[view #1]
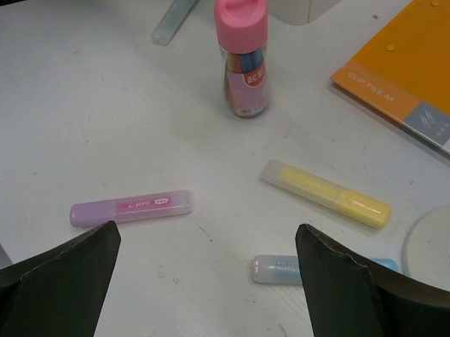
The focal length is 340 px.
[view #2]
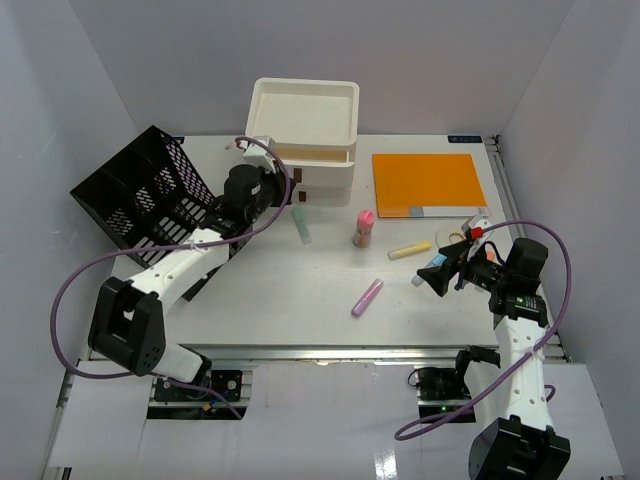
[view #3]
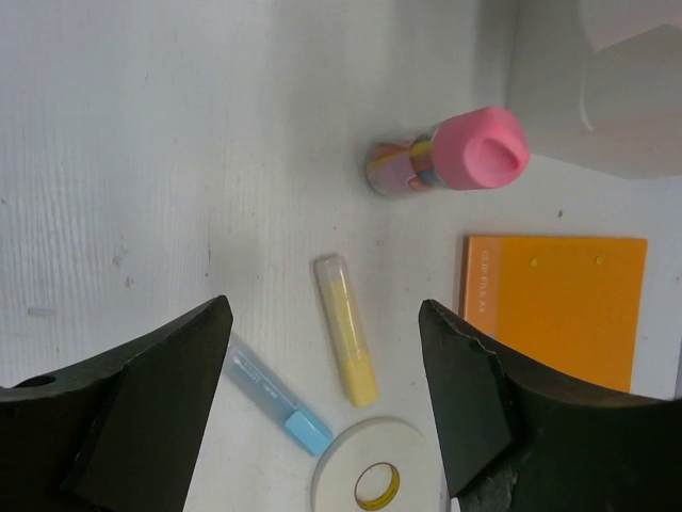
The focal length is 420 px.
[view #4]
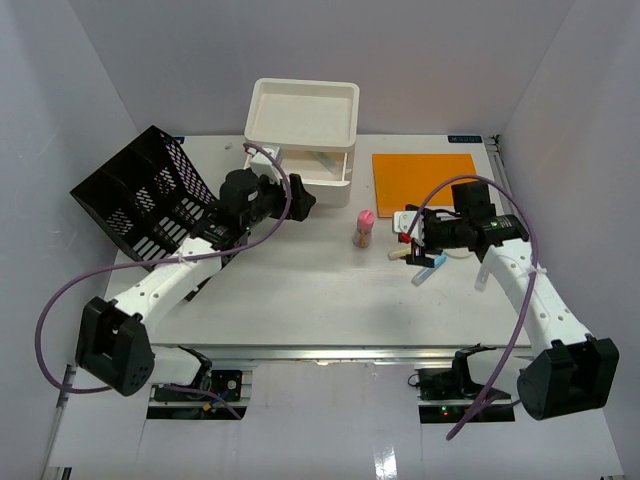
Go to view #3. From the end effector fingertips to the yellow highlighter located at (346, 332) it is 0.167 m.
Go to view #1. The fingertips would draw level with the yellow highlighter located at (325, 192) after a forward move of 0.110 m.
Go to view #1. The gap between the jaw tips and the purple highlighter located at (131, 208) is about 0.185 m.
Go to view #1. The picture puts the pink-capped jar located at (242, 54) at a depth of 0.276 m.
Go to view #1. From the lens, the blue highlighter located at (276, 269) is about 0.288 m away.
